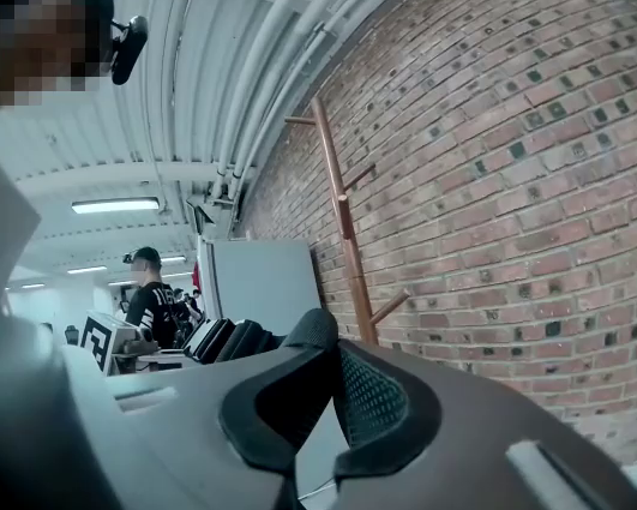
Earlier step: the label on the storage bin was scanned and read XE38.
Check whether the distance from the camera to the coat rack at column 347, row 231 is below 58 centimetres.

yep

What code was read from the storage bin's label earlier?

XE38

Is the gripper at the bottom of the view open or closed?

Closed, or nearly so

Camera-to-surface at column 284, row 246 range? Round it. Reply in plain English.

From the lens, the surface at column 284, row 246 is about 92 centimetres away.

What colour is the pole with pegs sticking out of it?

Brown

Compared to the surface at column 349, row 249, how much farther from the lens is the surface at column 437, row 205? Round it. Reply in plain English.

The surface at column 437, row 205 is farther from the camera than the surface at column 349, row 249 by 13 centimetres.

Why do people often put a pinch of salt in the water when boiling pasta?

Salt seasons the pasta as it cooks, giving it more flavour.

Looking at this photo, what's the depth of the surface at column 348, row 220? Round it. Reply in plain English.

The surface at column 348, row 220 lies at roughly 31 centimetres from the camera.

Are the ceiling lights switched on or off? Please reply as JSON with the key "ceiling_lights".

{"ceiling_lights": "on"}

